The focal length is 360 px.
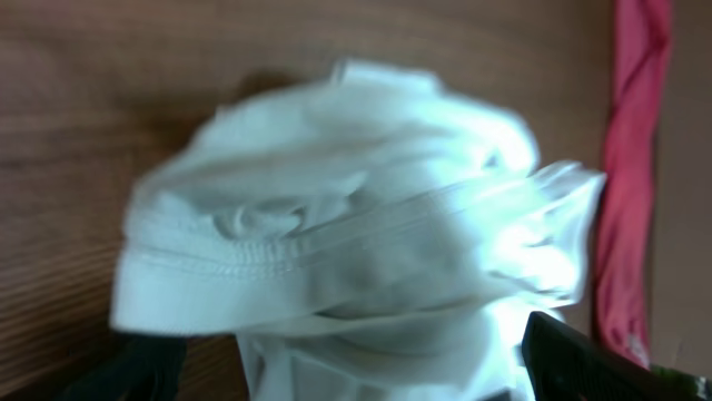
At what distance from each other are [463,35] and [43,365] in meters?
0.223

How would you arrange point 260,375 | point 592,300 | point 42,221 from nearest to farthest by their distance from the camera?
point 42,221 → point 260,375 → point 592,300

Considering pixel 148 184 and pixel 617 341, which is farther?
pixel 617 341

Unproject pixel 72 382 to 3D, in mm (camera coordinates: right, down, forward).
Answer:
(-48, 31, 60)

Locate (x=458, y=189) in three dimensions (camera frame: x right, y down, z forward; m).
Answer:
(0.031, -0.003, 0.108)

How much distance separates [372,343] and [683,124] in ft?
2.175

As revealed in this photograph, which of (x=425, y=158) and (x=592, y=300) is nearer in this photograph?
(x=425, y=158)

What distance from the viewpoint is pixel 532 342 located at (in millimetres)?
91

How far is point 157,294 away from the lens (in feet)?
0.288

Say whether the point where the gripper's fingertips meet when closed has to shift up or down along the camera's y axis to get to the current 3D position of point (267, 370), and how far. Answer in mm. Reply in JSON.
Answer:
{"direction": "down", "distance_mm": 19}

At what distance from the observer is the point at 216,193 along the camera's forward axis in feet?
0.304

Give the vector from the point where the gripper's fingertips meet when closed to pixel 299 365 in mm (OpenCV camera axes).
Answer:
(-16, 15, 12)

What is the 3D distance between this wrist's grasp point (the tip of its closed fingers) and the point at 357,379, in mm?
19

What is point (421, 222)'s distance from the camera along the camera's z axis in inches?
4.05

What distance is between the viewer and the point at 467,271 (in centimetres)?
10.4

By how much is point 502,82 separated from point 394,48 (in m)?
0.105

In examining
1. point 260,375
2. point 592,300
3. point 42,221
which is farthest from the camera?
point 592,300

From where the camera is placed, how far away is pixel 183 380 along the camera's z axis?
0.358 ft

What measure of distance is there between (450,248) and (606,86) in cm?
41.2

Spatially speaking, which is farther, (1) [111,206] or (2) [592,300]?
(2) [592,300]

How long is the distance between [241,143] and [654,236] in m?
0.760

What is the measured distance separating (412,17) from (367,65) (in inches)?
1.62

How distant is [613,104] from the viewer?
410mm

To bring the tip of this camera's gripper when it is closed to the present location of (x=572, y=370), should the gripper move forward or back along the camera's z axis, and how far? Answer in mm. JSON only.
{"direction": "back", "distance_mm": 21}

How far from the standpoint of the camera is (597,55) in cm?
37.0

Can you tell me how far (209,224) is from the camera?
0.095 metres

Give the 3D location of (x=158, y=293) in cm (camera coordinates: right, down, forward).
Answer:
(-4.9, 2.3, 8.8)
